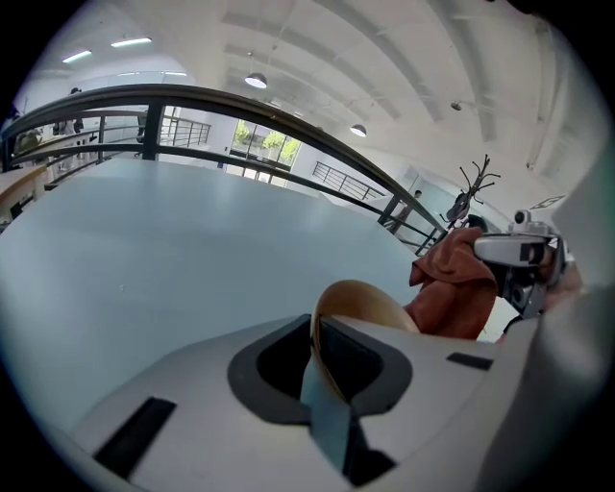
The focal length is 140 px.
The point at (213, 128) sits 439 cm from the camera.
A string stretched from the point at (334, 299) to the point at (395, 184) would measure 101 cm.
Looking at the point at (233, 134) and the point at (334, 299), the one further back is the point at (233, 134).
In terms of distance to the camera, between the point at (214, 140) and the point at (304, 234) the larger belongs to the point at (214, 140).
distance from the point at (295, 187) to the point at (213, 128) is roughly 463 cm
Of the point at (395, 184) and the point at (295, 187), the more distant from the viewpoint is the point at (295, 187).
